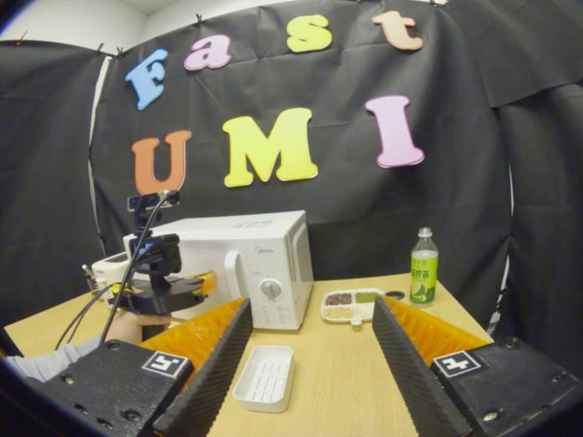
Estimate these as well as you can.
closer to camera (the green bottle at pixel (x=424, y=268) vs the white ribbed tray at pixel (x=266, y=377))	The white ribbed tray.
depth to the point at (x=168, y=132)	89.4 centimetres.
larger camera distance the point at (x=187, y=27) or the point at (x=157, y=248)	The point at (x=187, y=27).
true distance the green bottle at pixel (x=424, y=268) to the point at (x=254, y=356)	40.3 centimetres.
